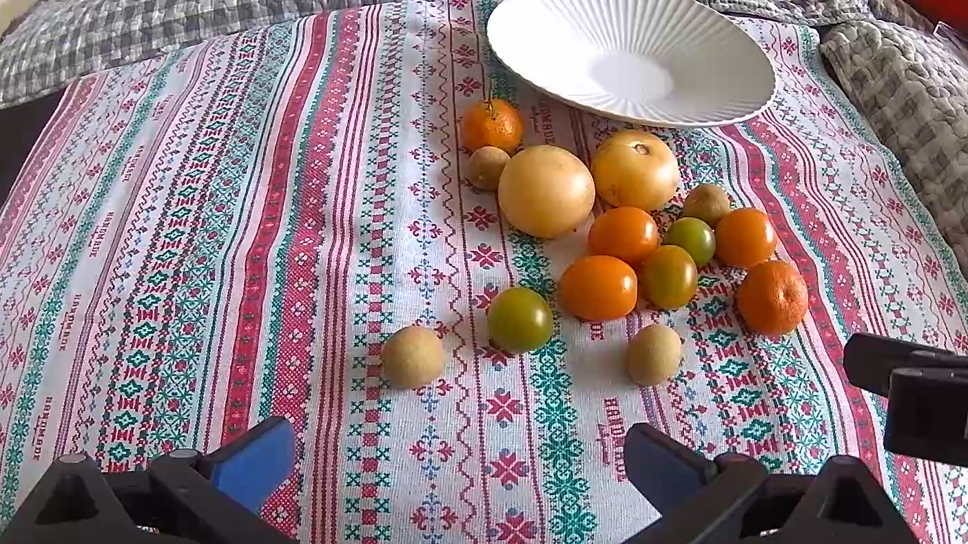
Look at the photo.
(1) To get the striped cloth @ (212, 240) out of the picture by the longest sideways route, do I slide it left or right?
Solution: right
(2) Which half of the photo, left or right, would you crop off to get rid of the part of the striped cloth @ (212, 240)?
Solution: left
